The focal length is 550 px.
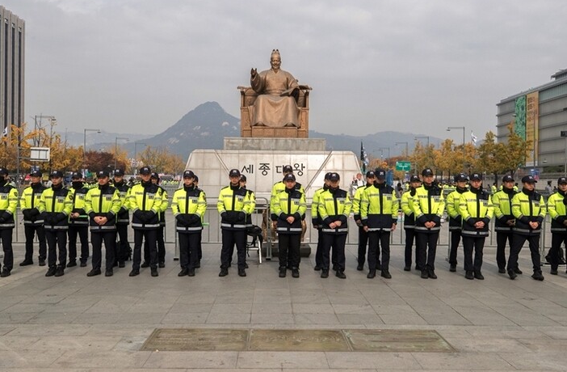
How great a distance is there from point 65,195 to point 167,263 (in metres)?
2.46

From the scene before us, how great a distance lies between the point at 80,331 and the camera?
238 inches

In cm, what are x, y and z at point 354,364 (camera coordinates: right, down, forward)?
(65, 163, 507)

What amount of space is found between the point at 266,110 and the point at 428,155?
177 feet

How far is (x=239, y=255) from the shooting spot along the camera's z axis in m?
9.66

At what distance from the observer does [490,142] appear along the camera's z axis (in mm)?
57079

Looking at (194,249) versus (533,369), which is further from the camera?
(194,249)

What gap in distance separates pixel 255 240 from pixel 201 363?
21.9ft

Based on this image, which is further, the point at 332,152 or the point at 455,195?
the point at 332,152

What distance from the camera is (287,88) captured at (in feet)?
76.3

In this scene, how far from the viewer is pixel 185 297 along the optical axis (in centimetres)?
790

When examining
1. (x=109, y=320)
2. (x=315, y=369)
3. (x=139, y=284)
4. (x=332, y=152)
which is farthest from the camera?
(x=332, y=152)

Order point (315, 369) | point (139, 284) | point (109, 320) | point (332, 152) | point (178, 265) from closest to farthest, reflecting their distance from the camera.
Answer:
point (315, 369), point (109, 320), point (139, 284), point (178, 265), point (332, 152)

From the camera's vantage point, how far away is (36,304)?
7378 millimetres

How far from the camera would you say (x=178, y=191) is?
31.2ft

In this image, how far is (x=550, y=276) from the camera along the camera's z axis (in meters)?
10.1

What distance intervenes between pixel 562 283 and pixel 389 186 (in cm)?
331

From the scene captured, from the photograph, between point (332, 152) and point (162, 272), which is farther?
point (332, 152)

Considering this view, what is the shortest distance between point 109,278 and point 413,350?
18.9ft

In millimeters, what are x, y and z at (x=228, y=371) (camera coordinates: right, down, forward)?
(-479, 1625, 4846)

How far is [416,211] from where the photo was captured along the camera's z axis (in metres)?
9.89

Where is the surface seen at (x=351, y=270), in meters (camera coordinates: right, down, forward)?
(1.28, 1.58, 10.38)

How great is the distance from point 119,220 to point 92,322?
404 centimetres
